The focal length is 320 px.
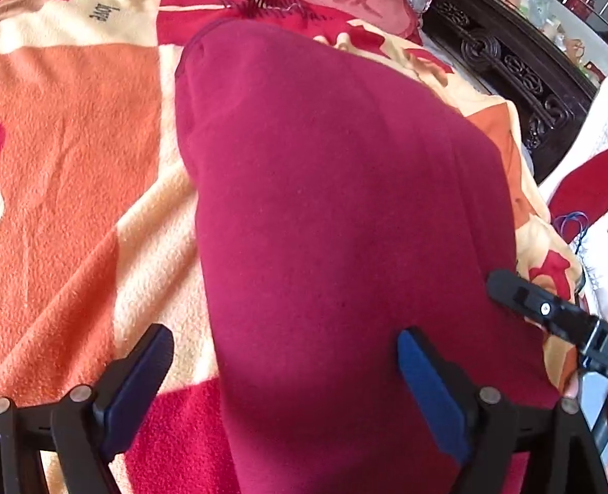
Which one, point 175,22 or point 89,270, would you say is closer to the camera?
point 89,270

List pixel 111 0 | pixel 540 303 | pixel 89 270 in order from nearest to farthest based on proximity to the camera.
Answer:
pixel 89 270
pixel 540 303
pixel 111 0

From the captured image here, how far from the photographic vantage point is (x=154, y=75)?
15.4cm

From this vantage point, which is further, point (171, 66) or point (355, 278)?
point (171, 66)

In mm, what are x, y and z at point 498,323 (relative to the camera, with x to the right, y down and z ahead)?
(112, 44, 151)

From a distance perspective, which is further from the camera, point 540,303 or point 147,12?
point 147,12

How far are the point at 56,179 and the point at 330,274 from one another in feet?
0.48

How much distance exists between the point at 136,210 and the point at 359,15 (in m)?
0.72

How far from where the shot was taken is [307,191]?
115mm

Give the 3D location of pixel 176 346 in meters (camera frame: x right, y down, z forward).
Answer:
(-0.058, 0.046, 0.132)

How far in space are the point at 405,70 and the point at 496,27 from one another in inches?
35.10

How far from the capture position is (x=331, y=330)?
0.344ft

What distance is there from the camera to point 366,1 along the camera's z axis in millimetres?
580

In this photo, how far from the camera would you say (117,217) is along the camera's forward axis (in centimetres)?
13.6

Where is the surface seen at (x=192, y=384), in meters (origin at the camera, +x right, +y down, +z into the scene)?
(-0.050, 0.063, 0.128)

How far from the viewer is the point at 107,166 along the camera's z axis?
13.6cm

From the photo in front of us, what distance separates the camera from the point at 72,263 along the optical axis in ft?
0.40

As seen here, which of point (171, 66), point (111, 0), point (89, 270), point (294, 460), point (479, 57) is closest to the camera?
point (294, 460)

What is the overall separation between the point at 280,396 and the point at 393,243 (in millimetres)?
73

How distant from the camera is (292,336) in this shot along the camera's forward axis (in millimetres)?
102

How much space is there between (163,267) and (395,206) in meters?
0.11

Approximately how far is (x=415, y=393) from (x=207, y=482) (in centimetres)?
9.8

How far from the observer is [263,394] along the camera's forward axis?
0.323 ft
